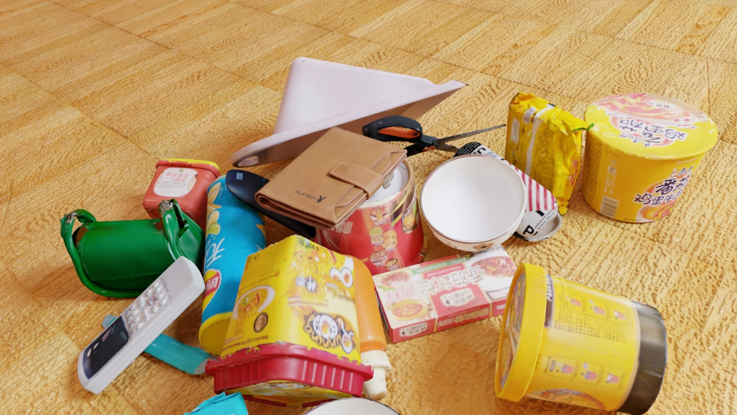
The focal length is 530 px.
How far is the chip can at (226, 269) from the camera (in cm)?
58.3
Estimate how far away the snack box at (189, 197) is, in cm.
68.1
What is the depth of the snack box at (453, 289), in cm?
56.1
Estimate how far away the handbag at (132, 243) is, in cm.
58.5
